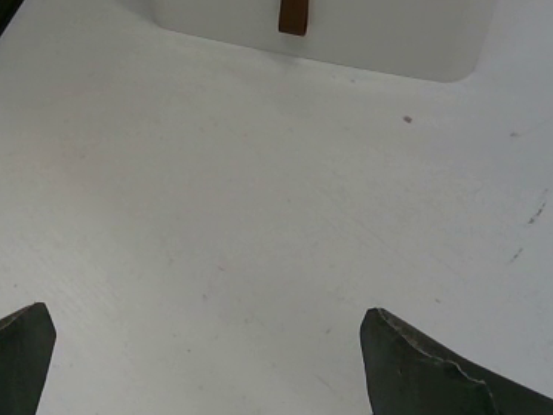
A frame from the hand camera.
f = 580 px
Work out how far the surface at (46, 221) is from the camera's viewpoint. Give it in centimeters. 38.6cm
Depth estimate for the surface at (475, 49), please. Give it in centimeters. 44.4cm
What's the depth of the surface at (341, 103) in this frame in centimeters? 45.0cm
What's the z-distance of the surface at (307, 377) from the camera in centimeters? 32.1cm
Work out how far the surface at (337, 352) is from the camera's viewpoint. Give it in centimeters. 33.0cm
